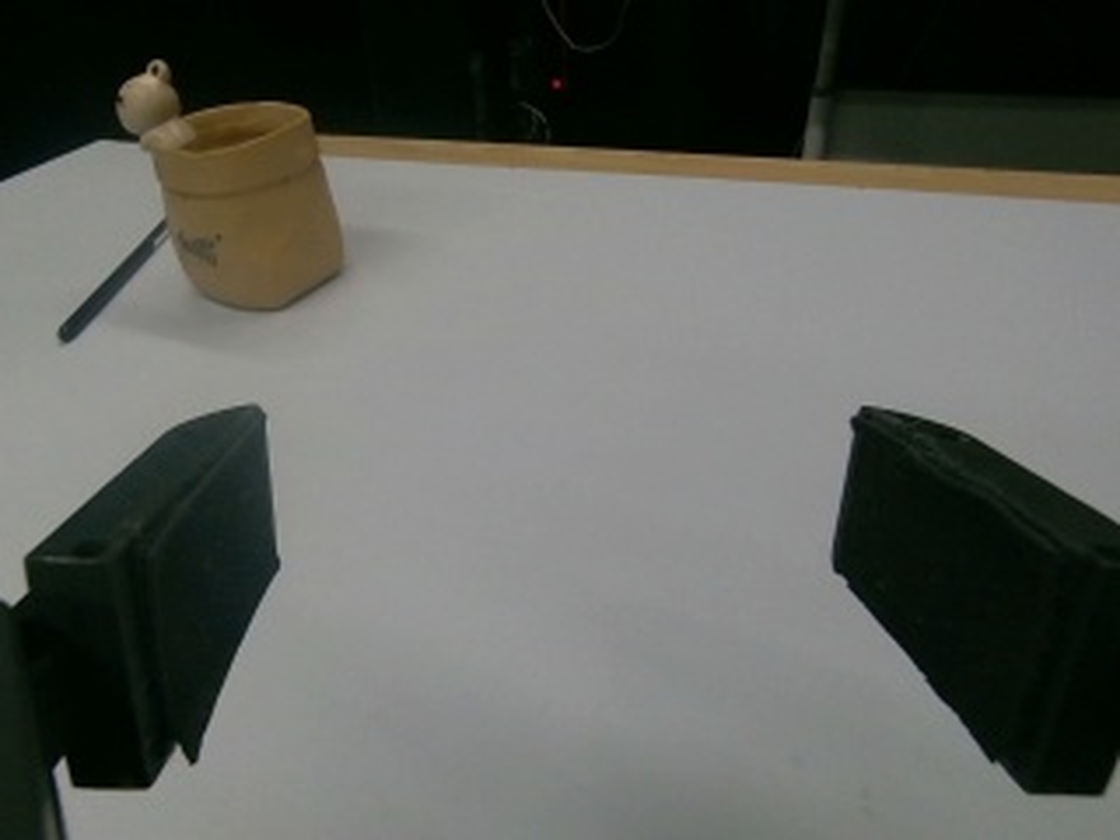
Determine whether the tan pot is wider than 10 cm. Return a boolean. False
Estimate depth: the pen. Round it. 37 cm
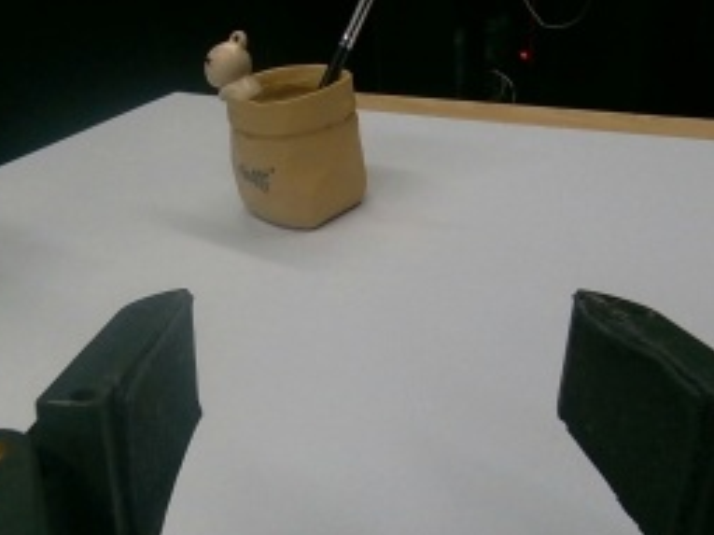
Estimate depth: the tan pot. Round it. 32 cm
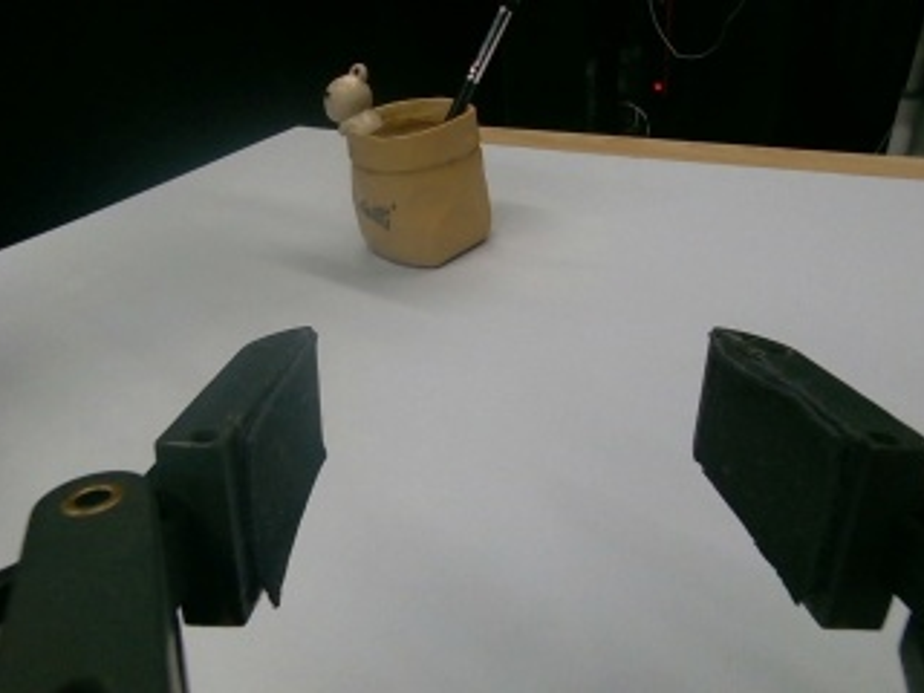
Estimate depth: the tan pot. Round it. 32 cm
